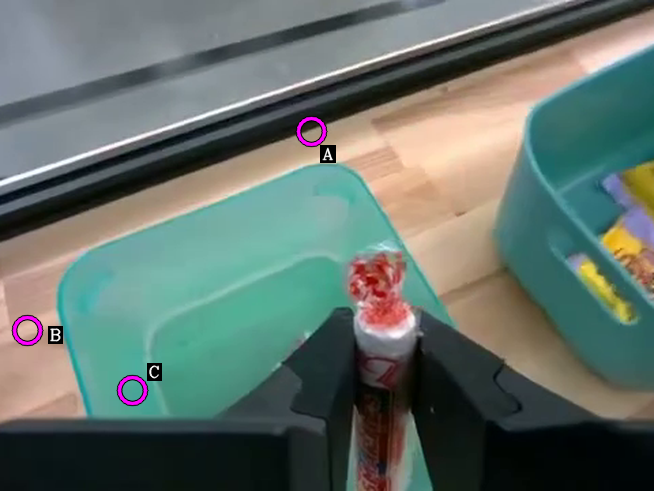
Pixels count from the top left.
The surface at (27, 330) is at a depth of 223 millimeters.
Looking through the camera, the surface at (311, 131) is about 285 millimeters away.
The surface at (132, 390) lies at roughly 204 millimeters from the camera.
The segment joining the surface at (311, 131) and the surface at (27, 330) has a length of 191 millimeters.
